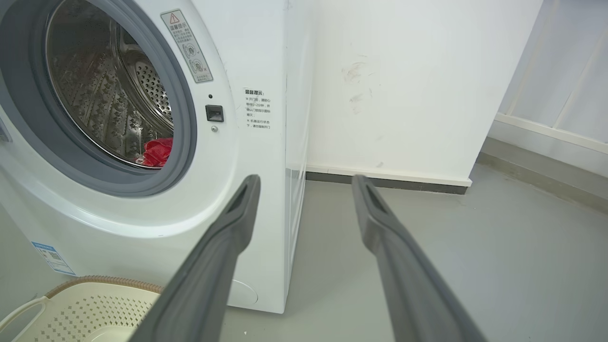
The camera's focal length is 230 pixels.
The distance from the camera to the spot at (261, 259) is 43.6 centimetres.
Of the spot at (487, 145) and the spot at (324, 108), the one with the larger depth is the spot at (487, 145).
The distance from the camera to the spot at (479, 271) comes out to 66.0 centimetres.
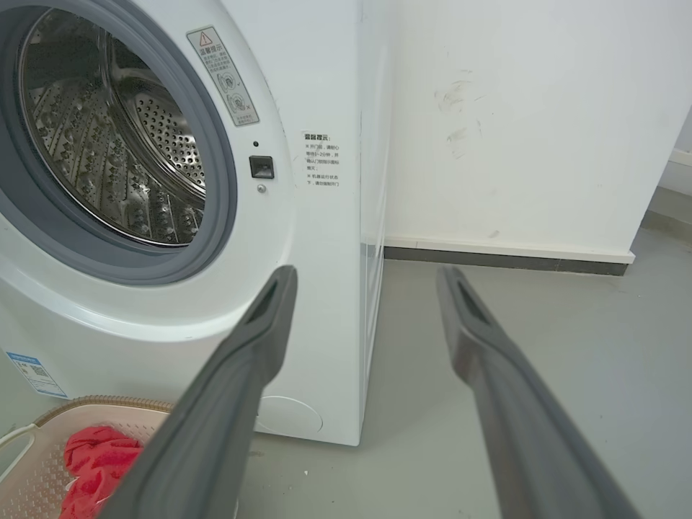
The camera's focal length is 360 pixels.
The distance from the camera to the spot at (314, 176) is 32.9 centimetres.
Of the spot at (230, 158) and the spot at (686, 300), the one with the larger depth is the spot at (686, 300).
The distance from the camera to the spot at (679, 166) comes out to 120.9 centimetres.
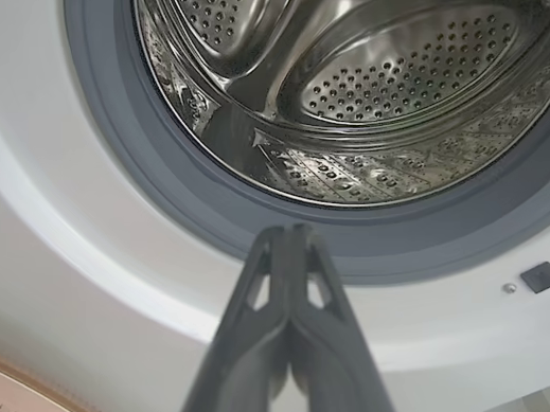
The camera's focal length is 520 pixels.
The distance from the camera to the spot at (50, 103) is 34.7 centimetres.
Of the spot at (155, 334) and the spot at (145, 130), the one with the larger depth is the spot at (155, 334).
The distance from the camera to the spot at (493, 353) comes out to 39.7 centimetres.
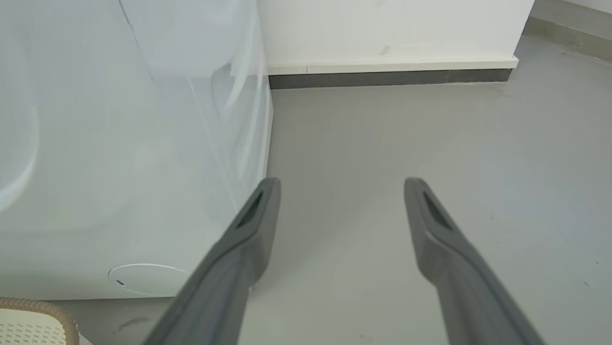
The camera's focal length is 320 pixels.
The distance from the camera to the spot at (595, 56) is 93.1 centimetres.
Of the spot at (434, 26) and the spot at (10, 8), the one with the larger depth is the spot at (434, 26).
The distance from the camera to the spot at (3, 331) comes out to 40.0 centimetres.
